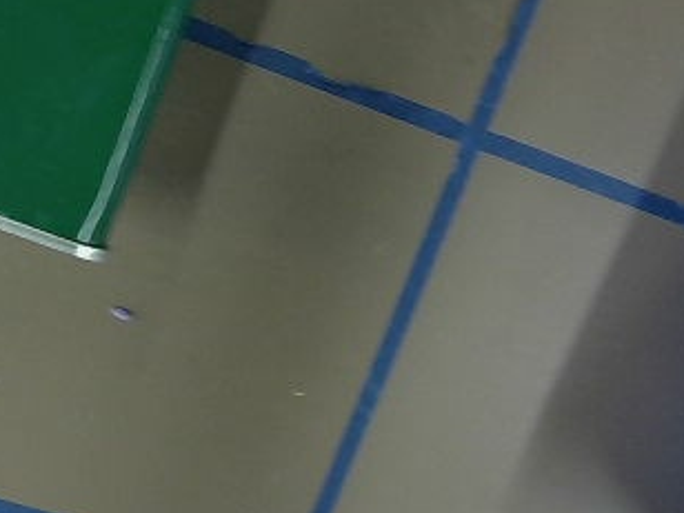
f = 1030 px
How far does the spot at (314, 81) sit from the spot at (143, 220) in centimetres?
9.9 cm.
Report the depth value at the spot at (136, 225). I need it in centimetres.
45.6 cm.
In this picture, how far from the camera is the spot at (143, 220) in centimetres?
45.6 cm.
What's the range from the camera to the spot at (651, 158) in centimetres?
50.4 cm.
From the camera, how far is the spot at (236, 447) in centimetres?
49.3 cm.
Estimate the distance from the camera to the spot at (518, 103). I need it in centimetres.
48.3 cm.
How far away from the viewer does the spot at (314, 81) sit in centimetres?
45.8 cm.
